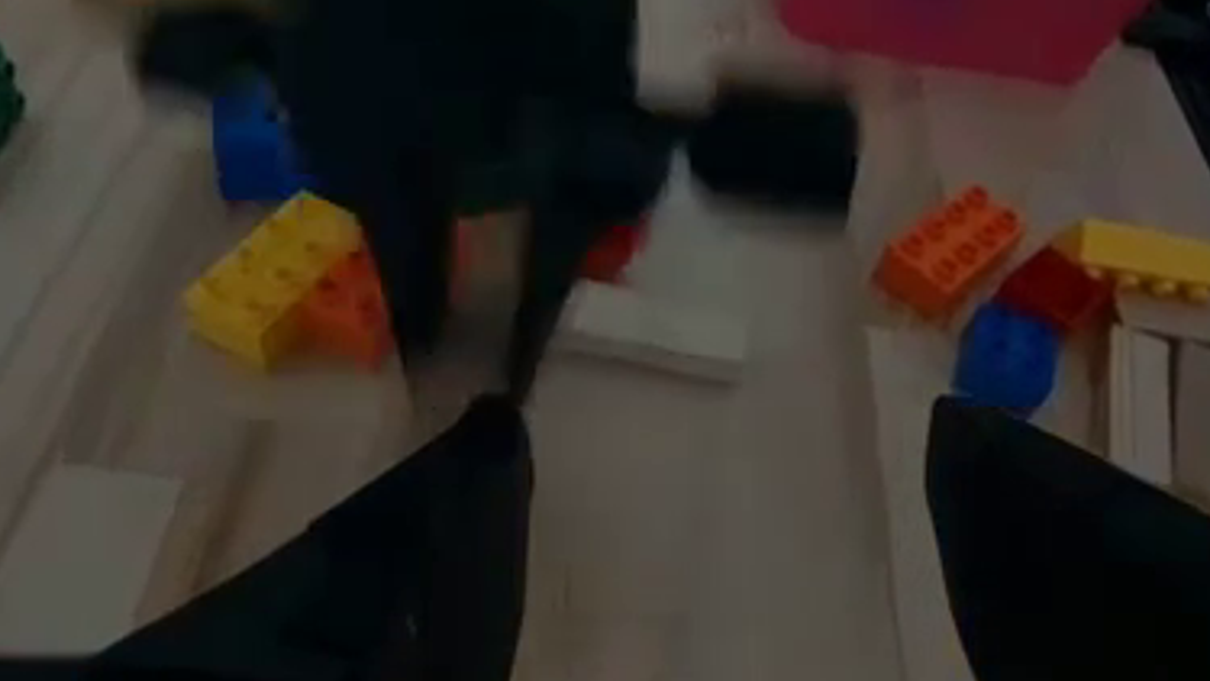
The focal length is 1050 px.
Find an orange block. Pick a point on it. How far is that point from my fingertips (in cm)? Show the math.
Where the fingertips would meet: at (742, 457), depth ~ 11.0 cm
Orange block: at (937, 263), depth ~ 42.1 cm
Forward = object depth - fingertip depth = 42.1 - 11.0 = 31.1 cm
Right of the fingertips ~ 10.7 cm
Down from the fingertips ~ -2.4 cm
Total distance = sqrt(forward**2 + right**2 + down**2) = sqrt(31.1**2 + 10.7**2 + (-2.4)**2) = 33.0 cm
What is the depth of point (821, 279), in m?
0.434
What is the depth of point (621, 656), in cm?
31.5
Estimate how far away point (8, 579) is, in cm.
30.1
